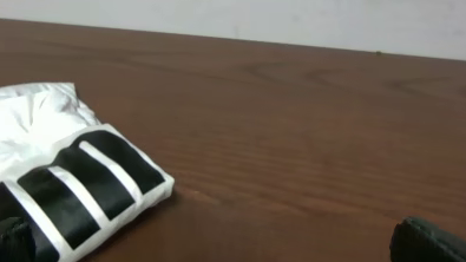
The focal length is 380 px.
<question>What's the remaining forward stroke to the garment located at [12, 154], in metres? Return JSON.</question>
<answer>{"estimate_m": 0.184}</answer>
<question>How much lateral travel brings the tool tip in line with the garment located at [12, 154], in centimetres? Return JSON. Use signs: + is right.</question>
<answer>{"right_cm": -16.2}</answer>
